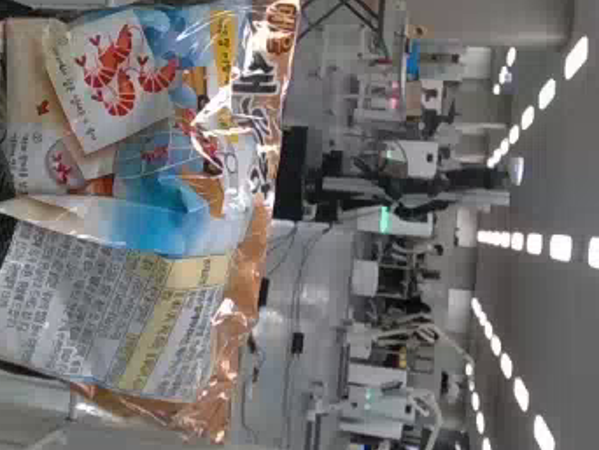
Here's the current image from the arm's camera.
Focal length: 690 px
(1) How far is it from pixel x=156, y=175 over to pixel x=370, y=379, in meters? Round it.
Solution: around 6.23 m
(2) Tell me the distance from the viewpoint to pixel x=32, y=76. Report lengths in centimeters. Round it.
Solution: around 20 cm
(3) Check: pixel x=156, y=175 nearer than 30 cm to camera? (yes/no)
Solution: yes
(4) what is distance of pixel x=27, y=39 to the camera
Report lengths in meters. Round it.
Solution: around 0.20 m
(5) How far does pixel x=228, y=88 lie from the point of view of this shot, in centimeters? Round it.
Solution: around 21 cm
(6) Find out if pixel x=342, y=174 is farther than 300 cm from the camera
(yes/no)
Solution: yes
